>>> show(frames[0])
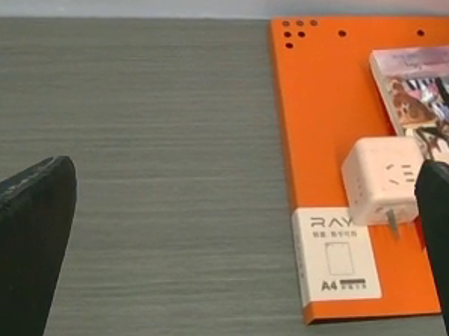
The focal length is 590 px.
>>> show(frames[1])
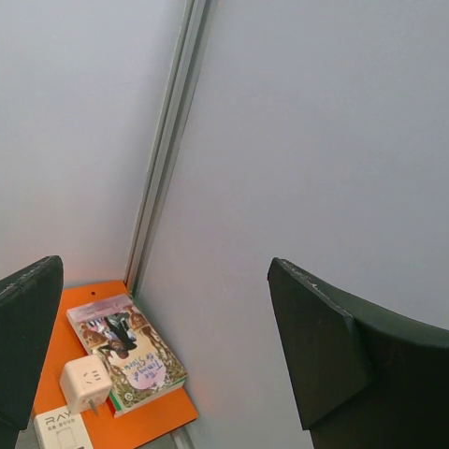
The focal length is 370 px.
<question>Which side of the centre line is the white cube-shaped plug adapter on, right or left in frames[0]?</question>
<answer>Right</answer>
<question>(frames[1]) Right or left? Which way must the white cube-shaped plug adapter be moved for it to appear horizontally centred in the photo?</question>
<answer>Right</answer>
